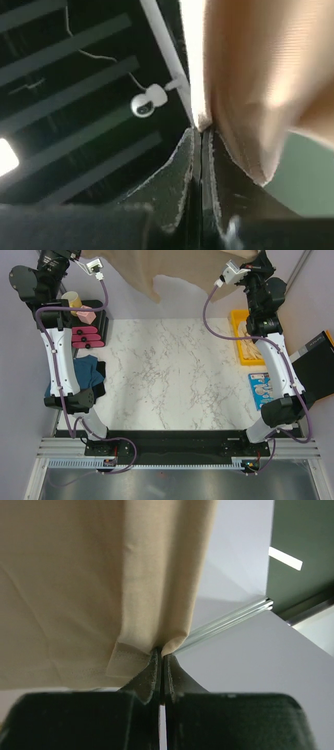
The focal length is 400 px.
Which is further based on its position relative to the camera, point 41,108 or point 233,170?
point 41,108

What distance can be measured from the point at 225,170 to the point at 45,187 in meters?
1.502

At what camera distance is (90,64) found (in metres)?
1.567

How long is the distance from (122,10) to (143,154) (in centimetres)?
57.2

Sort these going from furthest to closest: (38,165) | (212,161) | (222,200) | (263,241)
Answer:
(38,165), (212,161), (222,200), (263,241)

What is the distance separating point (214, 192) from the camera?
0.088 metres

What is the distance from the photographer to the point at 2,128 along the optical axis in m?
1.484

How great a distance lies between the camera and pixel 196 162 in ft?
0.354

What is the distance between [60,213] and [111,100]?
61.69 inches

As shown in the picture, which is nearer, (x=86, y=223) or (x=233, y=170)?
(x=86, y=223)

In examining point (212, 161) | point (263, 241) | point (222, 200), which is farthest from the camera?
point (212, 161)

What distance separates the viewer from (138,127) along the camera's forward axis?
5.302 ft

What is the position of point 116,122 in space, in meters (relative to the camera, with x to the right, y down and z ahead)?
(-0.189, -0.014, 1.574)

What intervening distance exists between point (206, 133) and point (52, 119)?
57.78 inches

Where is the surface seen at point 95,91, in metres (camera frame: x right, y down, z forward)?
(-0.271, -0.132, 1.567)

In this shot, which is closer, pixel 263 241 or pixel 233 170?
pixel 263 241

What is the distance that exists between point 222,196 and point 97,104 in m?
1.517

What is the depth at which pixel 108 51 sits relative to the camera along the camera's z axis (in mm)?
1573

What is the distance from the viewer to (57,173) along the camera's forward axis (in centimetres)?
153.5

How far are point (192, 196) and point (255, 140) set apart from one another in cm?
6.7

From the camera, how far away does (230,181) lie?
0.307 feet

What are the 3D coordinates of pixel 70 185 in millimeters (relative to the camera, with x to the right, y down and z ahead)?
(-352, 218, 1543)

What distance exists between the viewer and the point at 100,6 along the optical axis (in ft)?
5.184
